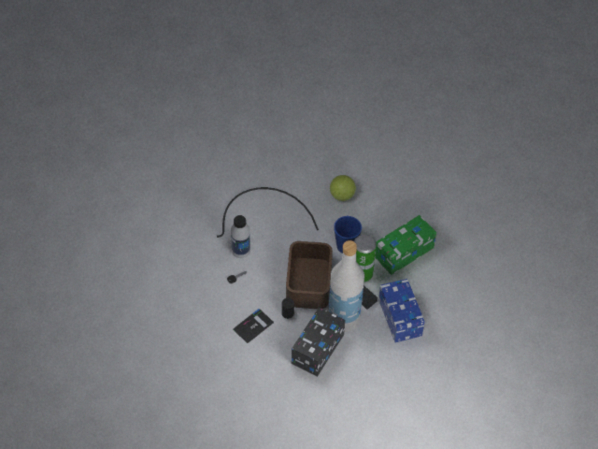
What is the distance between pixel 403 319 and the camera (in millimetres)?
2952

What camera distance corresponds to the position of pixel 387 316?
3.010m

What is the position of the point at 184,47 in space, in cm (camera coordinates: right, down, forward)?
(-31.9, -49.4, 354.1)

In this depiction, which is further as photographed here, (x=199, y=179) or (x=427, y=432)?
(x=199, y=179)

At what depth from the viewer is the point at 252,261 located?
3.124 meters

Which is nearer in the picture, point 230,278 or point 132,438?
point 132,438

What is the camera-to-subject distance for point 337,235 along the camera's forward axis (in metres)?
3.075

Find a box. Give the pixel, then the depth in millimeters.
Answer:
(318,341), 2911 millimeters

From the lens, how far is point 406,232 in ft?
10.153

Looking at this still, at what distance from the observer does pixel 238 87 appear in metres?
3.456

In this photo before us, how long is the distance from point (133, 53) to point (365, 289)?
100.1cm

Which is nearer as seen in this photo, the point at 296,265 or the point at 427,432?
the point at 427,432

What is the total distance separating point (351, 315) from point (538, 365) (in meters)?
0.452

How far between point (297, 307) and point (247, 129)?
57.1cm

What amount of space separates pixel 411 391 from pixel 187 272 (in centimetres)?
62.2

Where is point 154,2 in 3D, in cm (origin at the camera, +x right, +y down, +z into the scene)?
(-41.4, -63.7, 364.2)

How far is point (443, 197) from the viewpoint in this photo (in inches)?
127.77

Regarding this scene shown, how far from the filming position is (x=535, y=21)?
11.862 feet
